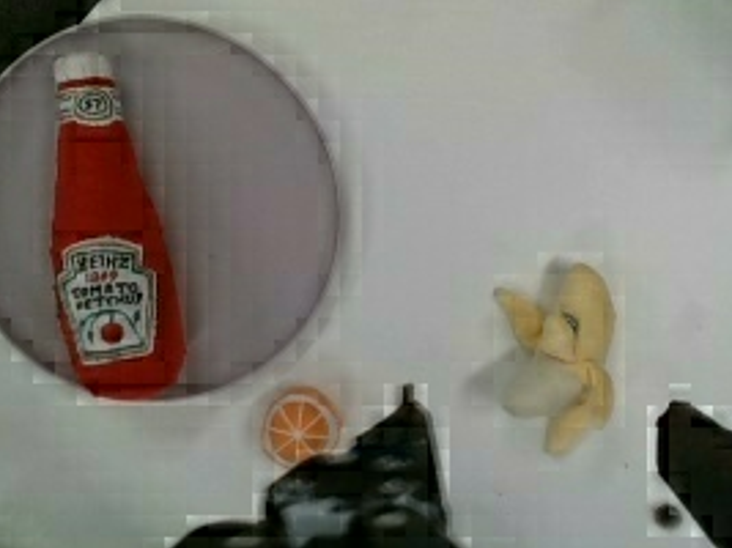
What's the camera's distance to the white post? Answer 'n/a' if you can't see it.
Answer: n/a
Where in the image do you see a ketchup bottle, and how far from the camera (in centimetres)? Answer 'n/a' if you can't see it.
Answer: (105, 283), 53.0 cm
